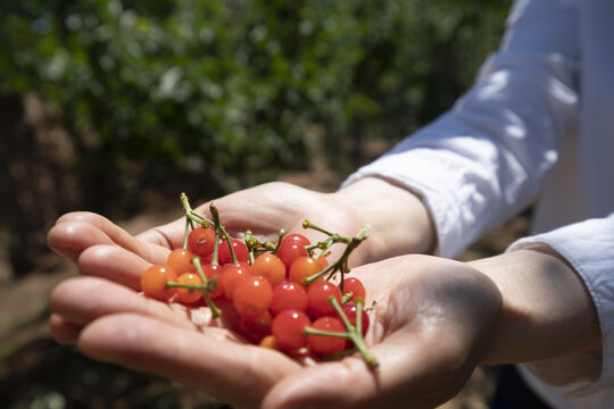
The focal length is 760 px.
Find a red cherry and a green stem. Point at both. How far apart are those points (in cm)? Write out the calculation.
Red cherry: pixel (252, 295), depth ≈ 27.8 cm
Green stem: pixel (356, 333), depth ≈ 26.7 cm
Gap in the image plane ≈ 3.9 cm
Depth gap = 27.8 − 26.7 = 1.1 cm
Straight-line distance = √(gap in the image plane² + depth gap²) = √(3.9² + 1.1²) = 4.1 cm
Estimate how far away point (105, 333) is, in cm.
23.7
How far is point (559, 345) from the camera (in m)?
0.299
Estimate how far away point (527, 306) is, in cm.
29.4
